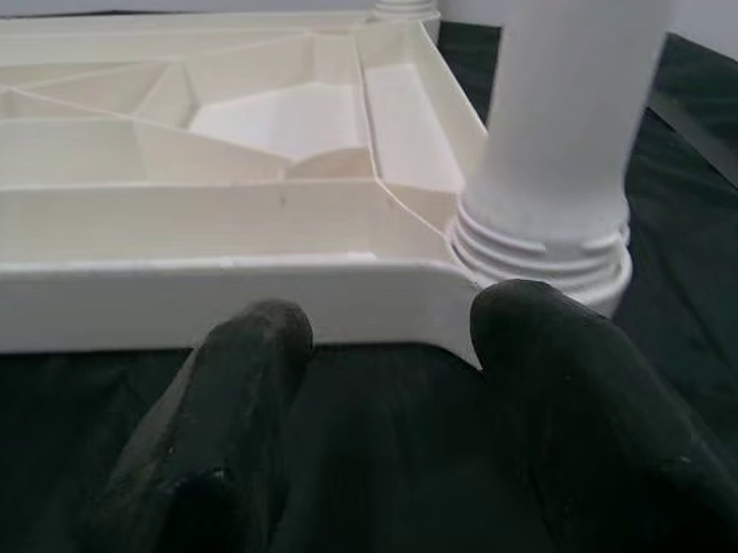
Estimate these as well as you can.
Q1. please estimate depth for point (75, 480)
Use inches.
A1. It's roughly 5.8 in from the lens.

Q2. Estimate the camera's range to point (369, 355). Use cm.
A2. It's 17.5 cm away.

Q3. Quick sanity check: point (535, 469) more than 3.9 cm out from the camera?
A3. yes

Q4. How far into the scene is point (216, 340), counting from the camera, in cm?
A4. Maybe 7.5 cm.

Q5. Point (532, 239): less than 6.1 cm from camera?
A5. no

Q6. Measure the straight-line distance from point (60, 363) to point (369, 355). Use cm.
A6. Around 10.1 cm.

